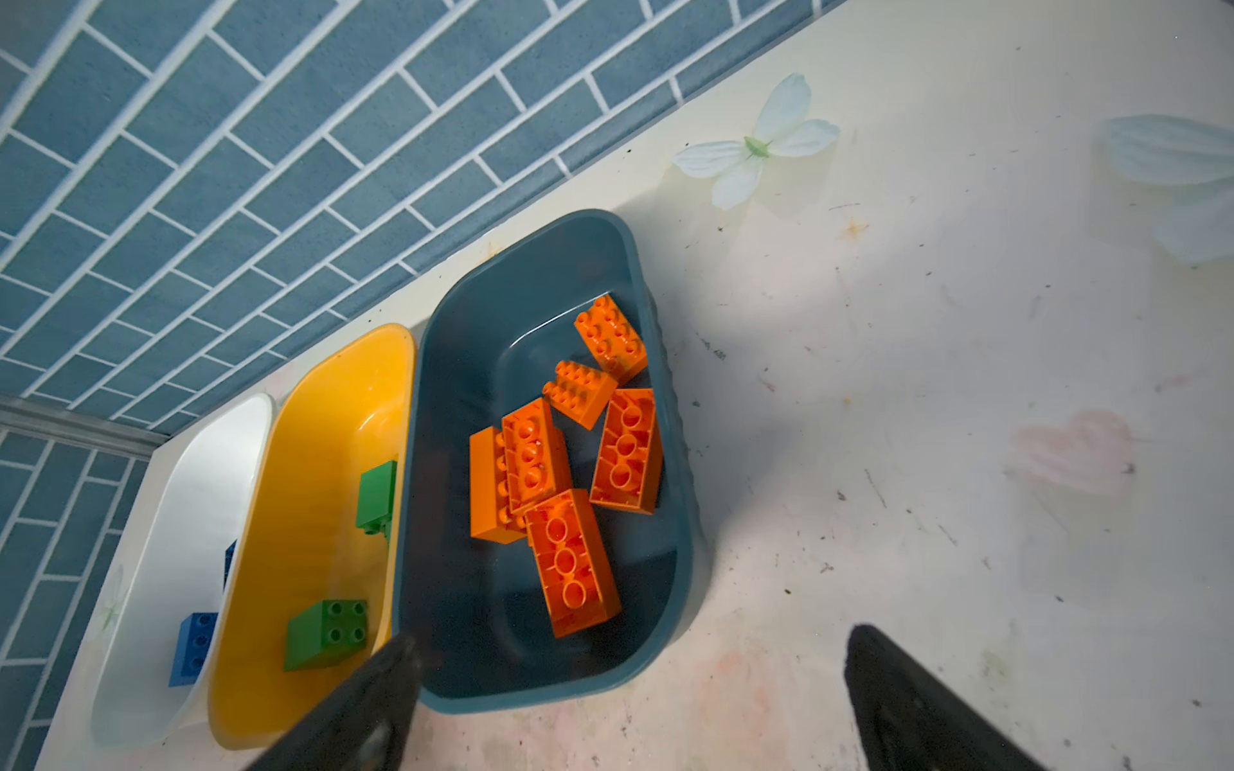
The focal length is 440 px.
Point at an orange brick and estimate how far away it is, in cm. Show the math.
Position in the image: (563, 531)
Edges: (538, 570), (605, 551)
Size in the image = sqrt((605 - 538)^2 + (570 - 551)^2) = 70 px
Physical size ≈ 3.7 cm
Depth = focal length * physical size / size in the image = 440 * 3.7 / 70 = 23.3 cm
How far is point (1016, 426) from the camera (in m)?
0.187
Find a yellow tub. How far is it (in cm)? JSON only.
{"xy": [310, 558], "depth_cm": 34.1}
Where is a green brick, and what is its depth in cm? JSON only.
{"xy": [328, 633], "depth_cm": 28.9}
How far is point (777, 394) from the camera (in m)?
0.240
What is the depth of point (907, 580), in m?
0.185
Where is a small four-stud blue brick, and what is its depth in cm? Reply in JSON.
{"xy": [199, 624], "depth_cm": 36.5}
